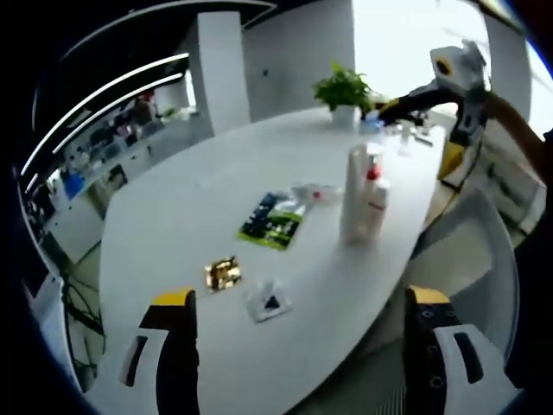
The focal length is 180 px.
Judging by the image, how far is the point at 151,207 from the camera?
481mm

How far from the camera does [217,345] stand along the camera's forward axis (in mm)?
199

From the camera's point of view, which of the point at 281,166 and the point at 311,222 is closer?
the point at 311,222

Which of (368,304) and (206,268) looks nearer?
(368,304)

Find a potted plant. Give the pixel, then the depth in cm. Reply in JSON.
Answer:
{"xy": [344, 92], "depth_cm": 81.4}

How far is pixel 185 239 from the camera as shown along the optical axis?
0.366 m

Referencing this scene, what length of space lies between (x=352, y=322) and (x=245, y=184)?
44.2 centimetres

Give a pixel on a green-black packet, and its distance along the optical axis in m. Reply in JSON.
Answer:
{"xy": [273, 221], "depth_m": 0.384}

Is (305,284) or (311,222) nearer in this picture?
(305,284)

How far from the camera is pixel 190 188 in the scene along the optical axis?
536 mm

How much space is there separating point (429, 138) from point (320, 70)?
1.975 meters

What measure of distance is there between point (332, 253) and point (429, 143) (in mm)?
926

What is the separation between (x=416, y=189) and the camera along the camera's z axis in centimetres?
44.0

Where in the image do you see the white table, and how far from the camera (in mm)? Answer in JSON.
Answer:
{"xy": [189, 216], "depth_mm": 426}

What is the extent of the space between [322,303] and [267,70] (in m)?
3.255

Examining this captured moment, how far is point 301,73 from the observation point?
84.59 inches

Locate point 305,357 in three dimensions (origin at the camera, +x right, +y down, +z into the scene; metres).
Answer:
(0.016, 0.190, 0.187)

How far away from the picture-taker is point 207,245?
0.348 metres

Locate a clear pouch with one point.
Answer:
[315, 193]

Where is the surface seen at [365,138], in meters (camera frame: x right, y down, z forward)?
(0.340, -0.348, 0.767)

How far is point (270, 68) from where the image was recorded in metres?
2.276
